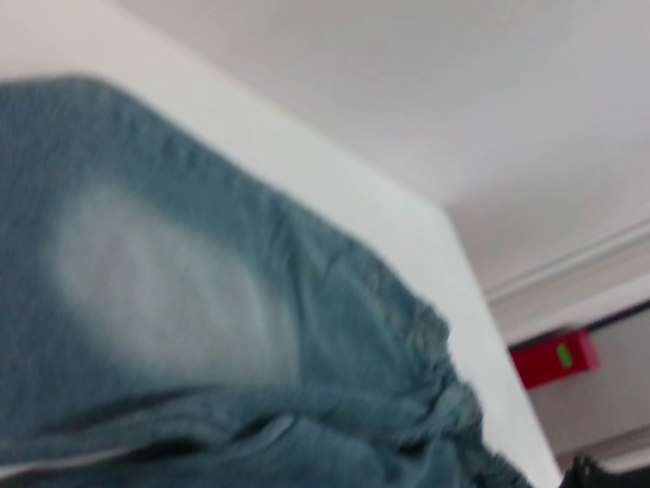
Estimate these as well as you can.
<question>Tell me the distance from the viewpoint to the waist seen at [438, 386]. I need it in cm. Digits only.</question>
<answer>49.3</answer>
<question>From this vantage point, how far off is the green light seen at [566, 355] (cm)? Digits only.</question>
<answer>250.4</answer>
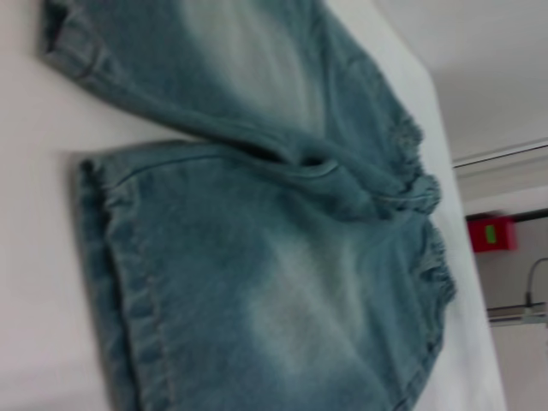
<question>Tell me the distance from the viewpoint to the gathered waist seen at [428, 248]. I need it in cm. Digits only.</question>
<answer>53.7</answer>
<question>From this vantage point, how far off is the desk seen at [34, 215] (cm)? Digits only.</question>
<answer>17.4</answer>
